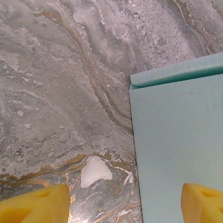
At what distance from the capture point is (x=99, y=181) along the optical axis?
0.417 ft

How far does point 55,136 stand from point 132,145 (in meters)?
0.05

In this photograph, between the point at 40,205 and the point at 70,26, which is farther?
the point at 70,26

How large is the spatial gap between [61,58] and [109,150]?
62 mm

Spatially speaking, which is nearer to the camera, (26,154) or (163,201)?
(26,154)

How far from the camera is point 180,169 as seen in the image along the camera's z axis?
11.3 cm

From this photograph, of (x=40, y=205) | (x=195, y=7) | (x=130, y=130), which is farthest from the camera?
(x=195, y=7)

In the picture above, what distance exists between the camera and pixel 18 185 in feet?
0.34

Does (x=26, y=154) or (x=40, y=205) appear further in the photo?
(x=26, y=154)

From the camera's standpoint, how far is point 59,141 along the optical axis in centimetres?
11.4

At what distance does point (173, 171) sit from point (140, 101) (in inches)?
1.84

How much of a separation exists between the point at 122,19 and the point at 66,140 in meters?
0.09

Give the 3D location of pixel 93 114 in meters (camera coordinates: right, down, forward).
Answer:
(-0.011, 0.002, 0.126)

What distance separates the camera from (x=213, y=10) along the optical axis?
206mm

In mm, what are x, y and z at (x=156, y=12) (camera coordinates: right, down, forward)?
(34, -76, 160)

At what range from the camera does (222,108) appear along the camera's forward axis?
9.2 centimetres

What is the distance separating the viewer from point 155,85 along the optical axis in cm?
12.6

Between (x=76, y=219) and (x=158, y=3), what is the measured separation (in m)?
0.16

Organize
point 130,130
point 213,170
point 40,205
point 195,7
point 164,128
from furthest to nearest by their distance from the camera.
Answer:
point 195,7 → point 130,130 → point 164,128 → point 213,170 → point 40,205

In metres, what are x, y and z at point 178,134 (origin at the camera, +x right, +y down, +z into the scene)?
(0.037, 0.013, 0.112)

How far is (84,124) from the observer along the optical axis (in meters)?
0.12

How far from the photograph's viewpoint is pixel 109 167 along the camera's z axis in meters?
0.13

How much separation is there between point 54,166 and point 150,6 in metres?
0.13
